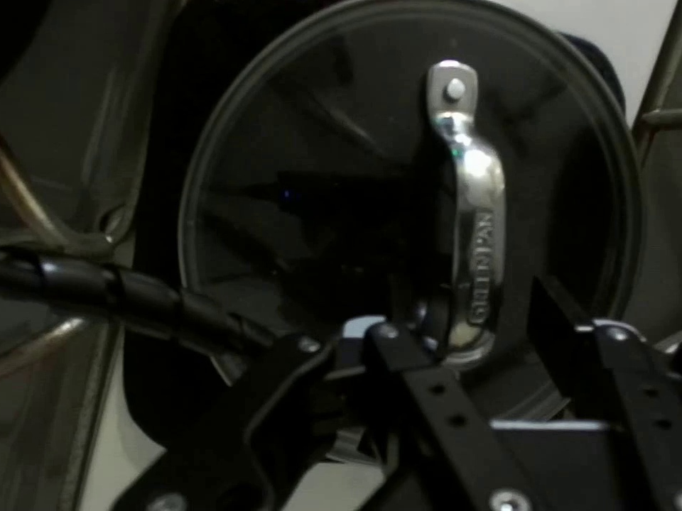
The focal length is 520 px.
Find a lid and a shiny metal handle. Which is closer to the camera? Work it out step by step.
Lid: at (317, 211), depth ≈ 19.2 cm
Shiny metal handle: at (478, 256), depth ≈ 15.9 cm
Comparison: 15.9 < 19.2
Closer: shiny metal handle
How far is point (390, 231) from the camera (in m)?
0.20
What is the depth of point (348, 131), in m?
0.19
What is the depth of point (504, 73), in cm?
19.1
